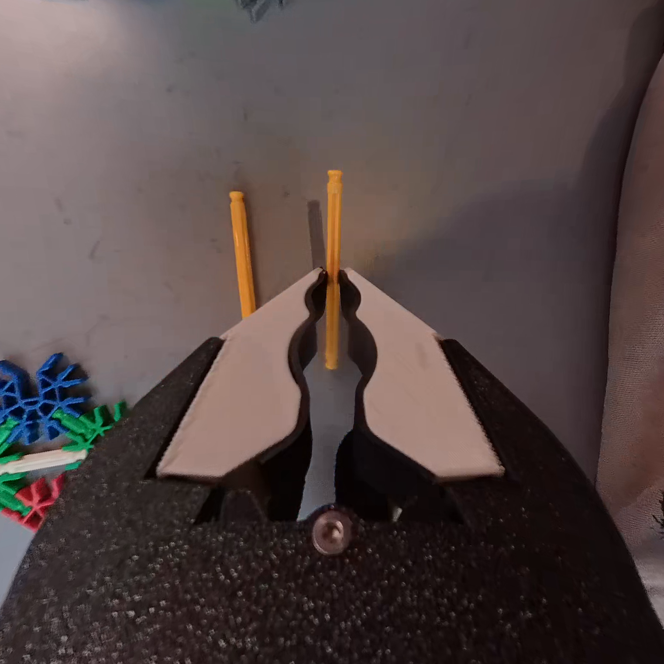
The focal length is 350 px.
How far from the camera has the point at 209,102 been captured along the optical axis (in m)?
0.15

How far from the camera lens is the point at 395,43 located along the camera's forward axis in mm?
161

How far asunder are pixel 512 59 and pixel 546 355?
6.12 inches

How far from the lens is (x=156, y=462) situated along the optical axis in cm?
6.8

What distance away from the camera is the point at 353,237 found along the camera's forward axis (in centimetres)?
16.7

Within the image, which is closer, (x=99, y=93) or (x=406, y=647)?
(x=406, y=647)

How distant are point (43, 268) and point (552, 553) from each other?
190mm

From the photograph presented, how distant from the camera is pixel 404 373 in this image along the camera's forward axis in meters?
0.09

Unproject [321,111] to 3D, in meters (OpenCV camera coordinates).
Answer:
(-0.004, -0.104, 0.159)

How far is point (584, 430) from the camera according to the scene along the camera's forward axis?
196 mm

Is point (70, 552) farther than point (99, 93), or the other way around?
point (99, 93)

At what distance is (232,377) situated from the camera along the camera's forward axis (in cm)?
8.6

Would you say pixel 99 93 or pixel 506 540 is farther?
pixel 99 93

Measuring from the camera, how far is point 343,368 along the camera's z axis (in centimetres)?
17.2

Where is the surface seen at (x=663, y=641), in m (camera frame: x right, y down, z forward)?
(0.043, 0.040, 0.047)

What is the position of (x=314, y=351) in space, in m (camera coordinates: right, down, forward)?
(-0.006, 0.006, 0.116)

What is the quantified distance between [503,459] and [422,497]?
18 mm

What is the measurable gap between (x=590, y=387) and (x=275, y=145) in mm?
209

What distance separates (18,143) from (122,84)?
4.8 centimetres

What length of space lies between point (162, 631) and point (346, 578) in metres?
0.02

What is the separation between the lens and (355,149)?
0.16 metres
